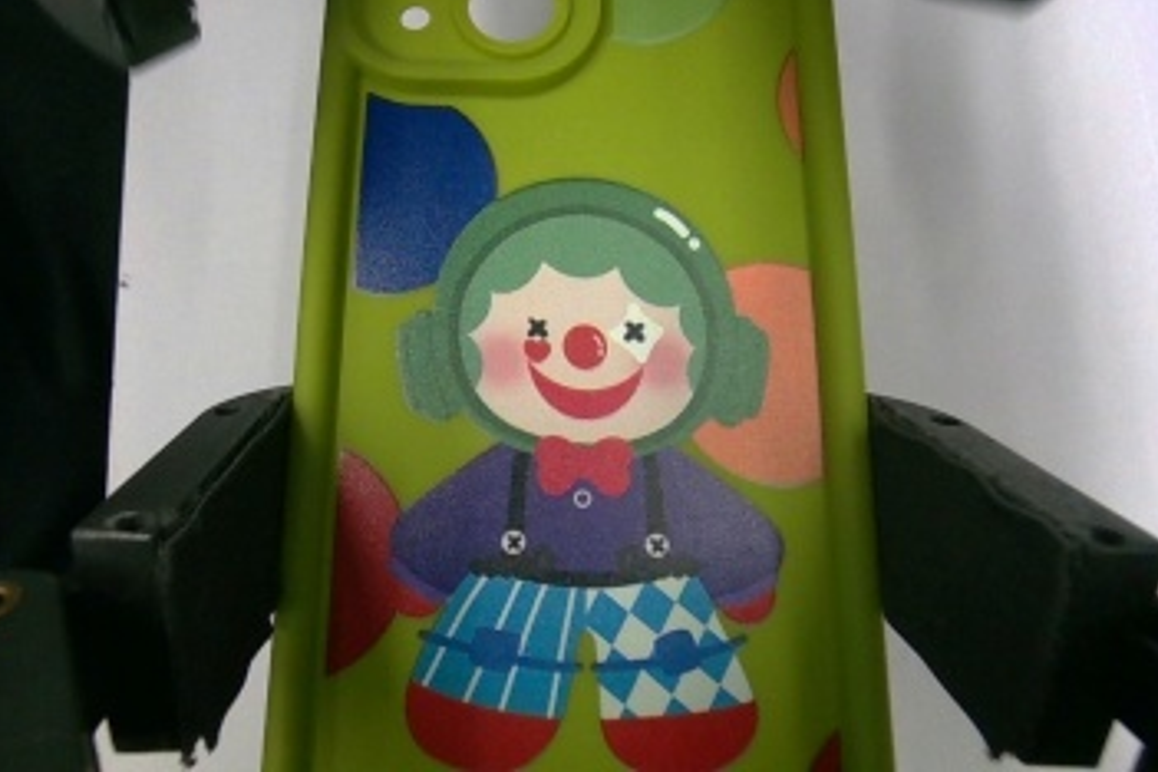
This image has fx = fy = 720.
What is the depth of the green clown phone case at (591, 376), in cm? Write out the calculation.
True size ~ 6.4 cm
Edge pixels: (298, 376), (859, 376)
Apparent size = 859 - 298 = 561 px
Distance = focal length * true size / apparent size = 720 * 6.4 / 561 = 8.2 cm
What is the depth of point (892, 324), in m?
0.168
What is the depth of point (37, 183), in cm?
22.8
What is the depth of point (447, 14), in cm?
9.4
